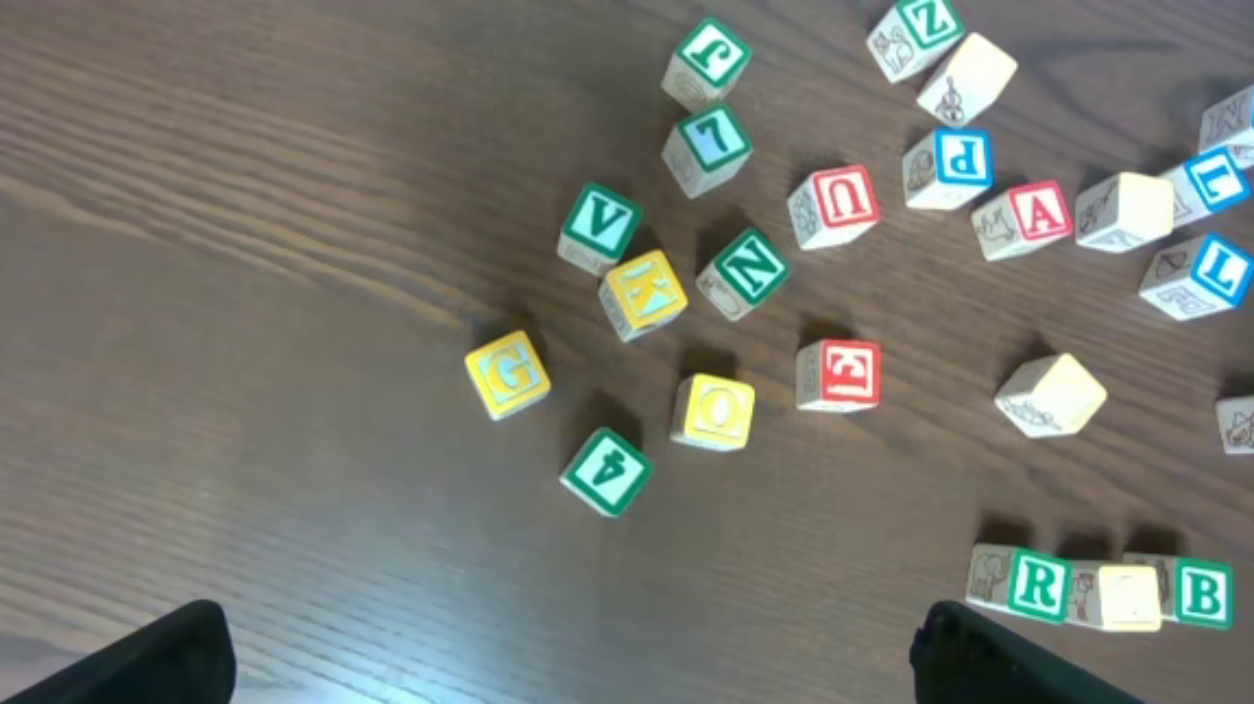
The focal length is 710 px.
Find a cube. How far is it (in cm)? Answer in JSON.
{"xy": [1050, 399], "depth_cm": 34.3}
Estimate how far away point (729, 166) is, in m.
0.353
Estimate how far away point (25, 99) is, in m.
0.346
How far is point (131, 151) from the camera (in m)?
0.348
